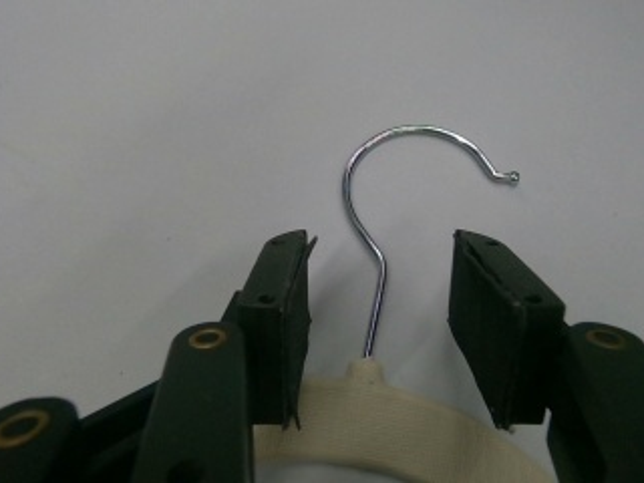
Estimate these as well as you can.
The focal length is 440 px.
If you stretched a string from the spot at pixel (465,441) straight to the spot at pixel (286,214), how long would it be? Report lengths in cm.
7.6 centimetres
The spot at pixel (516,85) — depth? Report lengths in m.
0.146 metres
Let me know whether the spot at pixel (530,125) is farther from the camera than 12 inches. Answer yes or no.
no
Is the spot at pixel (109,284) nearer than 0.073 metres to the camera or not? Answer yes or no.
no
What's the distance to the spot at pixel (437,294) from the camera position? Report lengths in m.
0.118 metres
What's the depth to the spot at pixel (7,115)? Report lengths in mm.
150 millimetres
